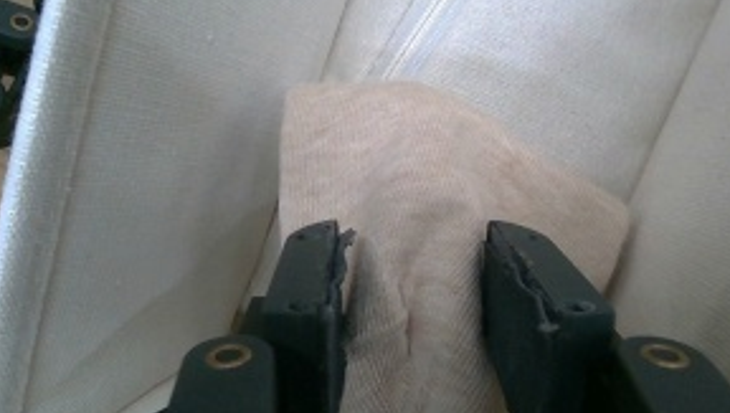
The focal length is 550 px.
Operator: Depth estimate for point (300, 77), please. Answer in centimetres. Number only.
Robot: 14.9
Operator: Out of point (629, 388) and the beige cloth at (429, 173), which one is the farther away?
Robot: beige cloth at (429, 173)
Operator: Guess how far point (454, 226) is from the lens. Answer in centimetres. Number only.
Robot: 11.6
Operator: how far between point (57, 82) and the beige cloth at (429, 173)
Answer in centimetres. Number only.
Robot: 7.2
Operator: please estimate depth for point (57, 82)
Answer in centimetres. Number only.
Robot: 8.0
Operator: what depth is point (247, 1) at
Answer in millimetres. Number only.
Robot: 117
